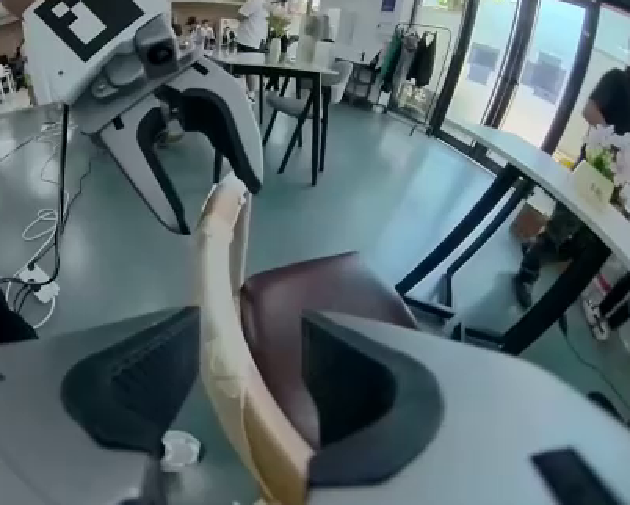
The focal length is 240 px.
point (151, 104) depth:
4.3 in
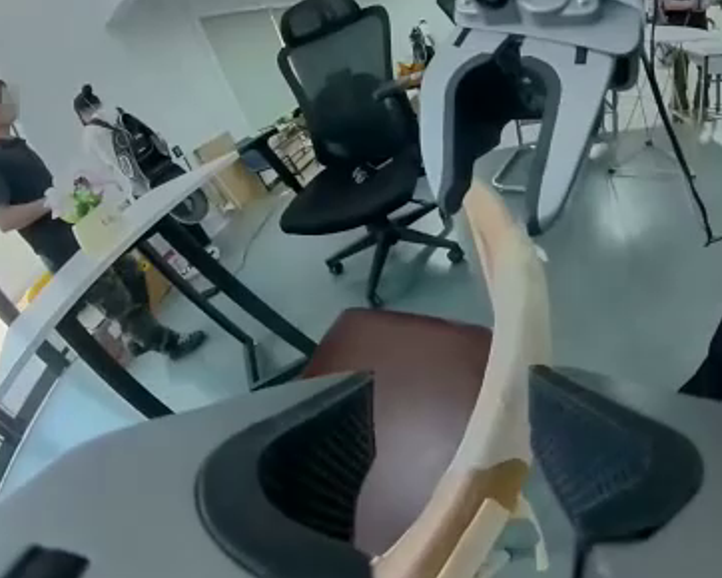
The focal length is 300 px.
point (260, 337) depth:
56.9 in
